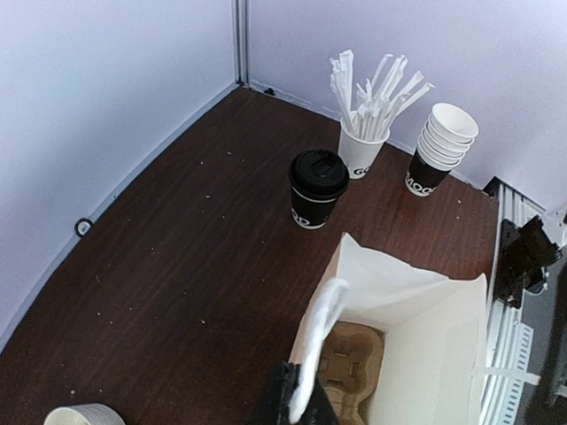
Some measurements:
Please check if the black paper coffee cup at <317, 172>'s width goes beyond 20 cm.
no
